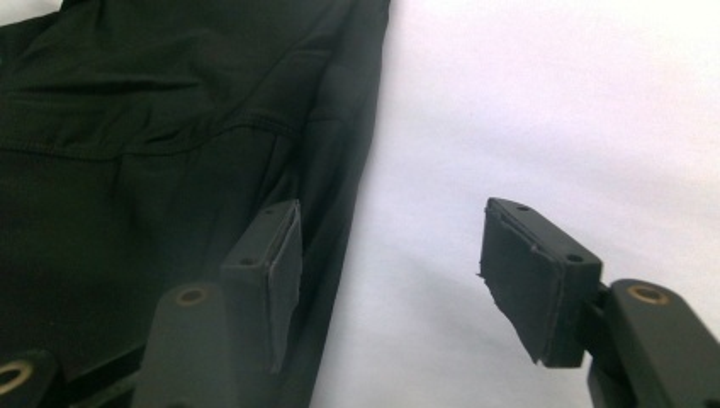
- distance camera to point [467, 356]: 12.2 cm
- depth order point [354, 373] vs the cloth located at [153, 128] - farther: the cloth located at [153, 128]
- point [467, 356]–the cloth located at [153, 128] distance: 18.2 cm
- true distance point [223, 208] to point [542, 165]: 13.7 cm
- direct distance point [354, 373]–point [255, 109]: 12.7 cm
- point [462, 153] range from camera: 16.3 cm
